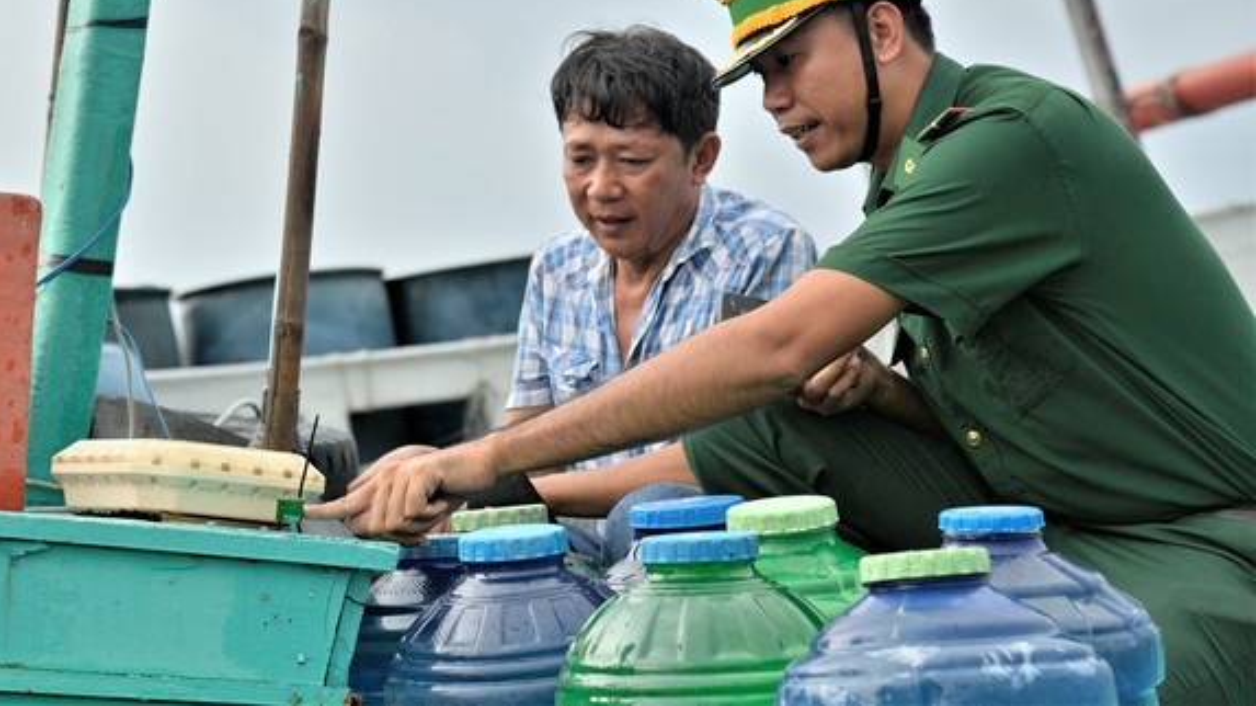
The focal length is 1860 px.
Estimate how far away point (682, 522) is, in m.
2.465
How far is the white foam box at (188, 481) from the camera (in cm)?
243.8
